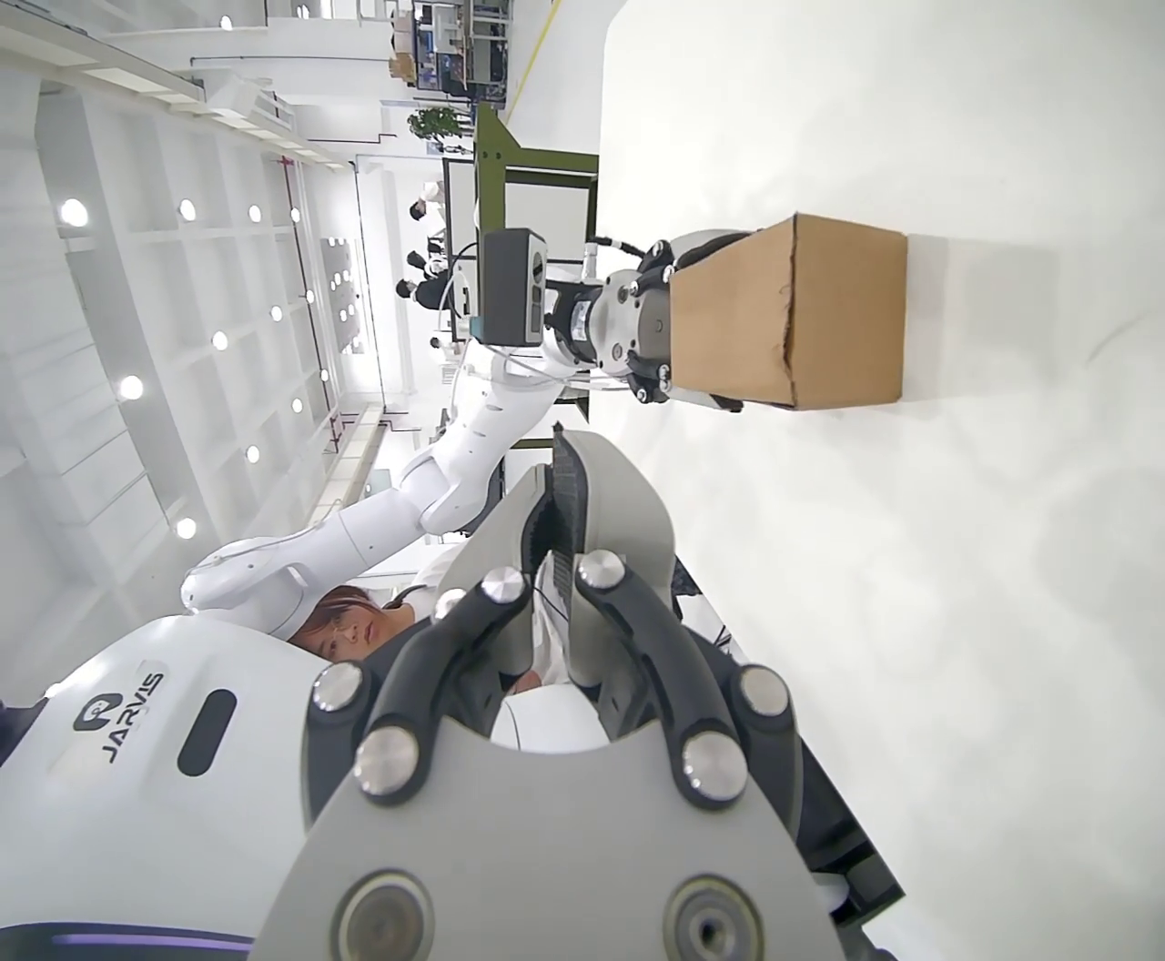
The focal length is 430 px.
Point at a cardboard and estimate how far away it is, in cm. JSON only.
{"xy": [795, 315], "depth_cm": 18.1}
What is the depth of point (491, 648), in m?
0.080
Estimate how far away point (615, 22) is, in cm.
48.3
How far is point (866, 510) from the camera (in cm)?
23.5
